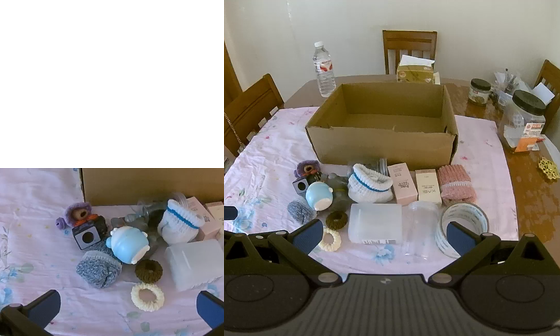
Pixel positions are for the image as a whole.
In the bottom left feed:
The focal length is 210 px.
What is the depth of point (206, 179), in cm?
33.3
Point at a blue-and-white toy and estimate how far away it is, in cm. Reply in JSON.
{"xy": [128, 245], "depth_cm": 25.4}
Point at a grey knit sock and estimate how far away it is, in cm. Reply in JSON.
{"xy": [99, 269], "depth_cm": 26.1}
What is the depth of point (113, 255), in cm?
28.1
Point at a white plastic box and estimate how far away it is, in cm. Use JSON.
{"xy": [196, 264], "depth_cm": 28.0}
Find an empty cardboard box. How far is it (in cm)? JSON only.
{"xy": [159, 177], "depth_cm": 32.5}
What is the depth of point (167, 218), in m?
0.28
